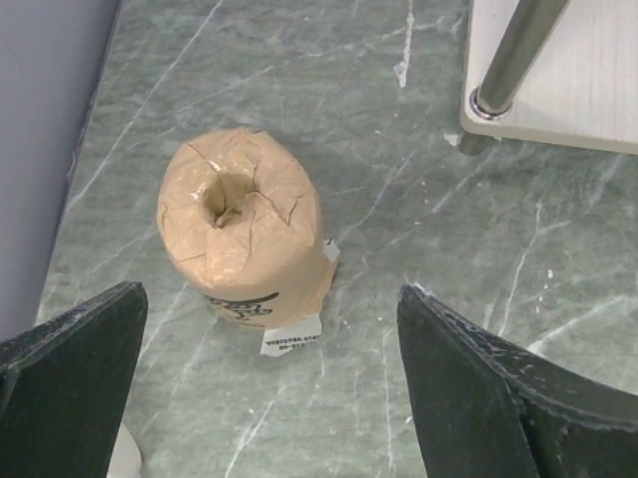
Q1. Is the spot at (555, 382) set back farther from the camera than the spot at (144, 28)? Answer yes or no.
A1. no

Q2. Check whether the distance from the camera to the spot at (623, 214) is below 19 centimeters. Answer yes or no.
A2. no

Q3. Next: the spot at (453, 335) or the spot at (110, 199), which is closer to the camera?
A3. the spot at (453, 335)

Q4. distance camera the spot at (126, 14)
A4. around 49.9 centimeters

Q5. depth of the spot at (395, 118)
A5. around 45.8 centimeters

